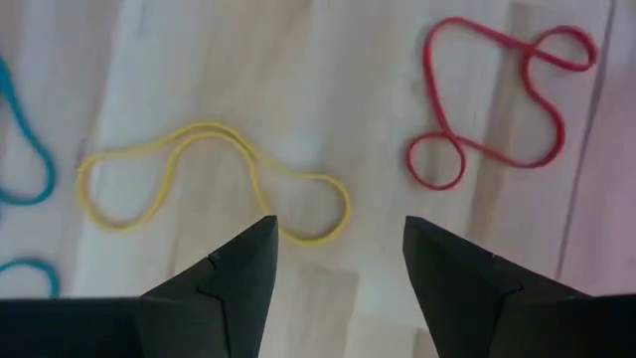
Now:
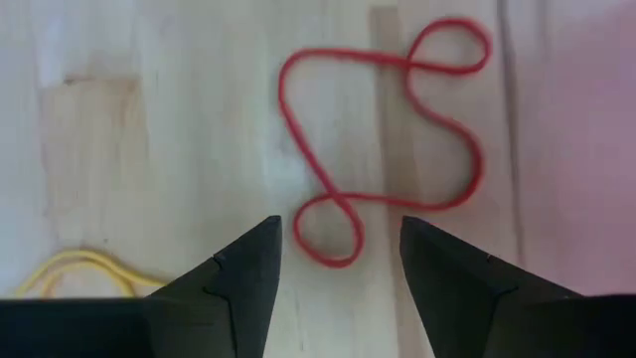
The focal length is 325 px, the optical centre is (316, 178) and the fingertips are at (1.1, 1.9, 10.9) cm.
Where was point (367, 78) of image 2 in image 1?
[496, 53]
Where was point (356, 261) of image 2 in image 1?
[455, 186]
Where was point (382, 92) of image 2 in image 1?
[503, 68]
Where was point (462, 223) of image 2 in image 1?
[532, 183]
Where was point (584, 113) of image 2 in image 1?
out of view
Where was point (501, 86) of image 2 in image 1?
[592, 88]
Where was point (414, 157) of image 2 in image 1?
[511, 122]
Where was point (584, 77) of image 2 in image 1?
out of view
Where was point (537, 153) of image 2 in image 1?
[603, 144]
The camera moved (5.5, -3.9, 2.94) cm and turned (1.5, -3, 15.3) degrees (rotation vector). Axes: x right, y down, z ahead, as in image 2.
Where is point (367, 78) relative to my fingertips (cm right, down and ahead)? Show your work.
In image 1: (496, 53)
Lens distortion: small
Without the rotation = (496, 53) rotated by (-1.5, 3, -15.3) degrees = (477, 13)
Disparity in x = 477 - 367 = 110 px
Pixels from centre = 477 - 316 = 161 px
Depth = (focal length * move right - pixels from centre * move ahead) / disparity = (325 * 5.5 - 161 * 2.94) / 110 = (1787.5 - 473.34) / 110 = 1314.16 / 110 = 11.9 cm
Right of the camera = (x - centre x) * depth / focal length = (367 - 316) * 11.9 / 325 = 1.9 cm
Down from the camera = (y - centre y) * depth / focal length = (78 - 178) * 11.9 / 325 = -3.7 cm
From the fingertips = (right, down, depth) - fingertips = (1.9, -3.7, 11.9) - (1.1, 1.9, 10.9) = (0.8, -5.6, 1.0) cm
Between the fingers? no
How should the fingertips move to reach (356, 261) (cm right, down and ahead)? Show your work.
In image 1: (455, 186)
Lens distortion: small
Without the rotation = (455, 186) rotated by (-1.5, 3, -15.3) degrees = (474, 155)
Disparity in x = 474 - 356 = 118 px
Pixels from centre = 474 - 316 = 158 px
Depth = (focal length * move right - pixels from centre * move ahead) / disparity = (325 * 5.5 - 158 * 2.94) / 118 = (1787.5 - 464.52) / 118 = 1322.98 / 118 = 11.2 cm
Right of the camera = (x - centre x) * depth / focal length = (356 - 316) * 11.2 / 325 = 1.4 cm
Down from the camera = (y - centre y) * depth / focal length = (261 - 178) * 11.2 / 325 = 2.9 cm
From the fingertips = (right, down, depth) - fingertips = (1.4, 2.9, 11.2) - (1.1, 1.9, 10.9) = (0.3, 1.0, 0.3) cm
Between the fingers? maybe
